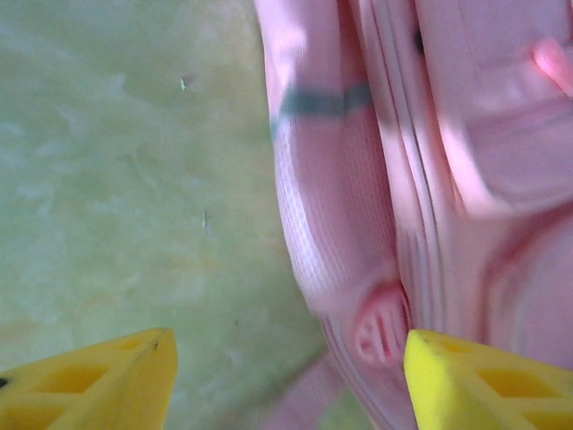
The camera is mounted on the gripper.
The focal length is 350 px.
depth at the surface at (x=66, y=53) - 13.1 cm
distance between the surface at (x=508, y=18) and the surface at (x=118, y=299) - 21.0 cm
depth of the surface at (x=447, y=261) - 15.1 cm
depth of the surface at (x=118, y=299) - 14.3 cm
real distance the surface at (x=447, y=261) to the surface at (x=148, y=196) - 13.0 cm
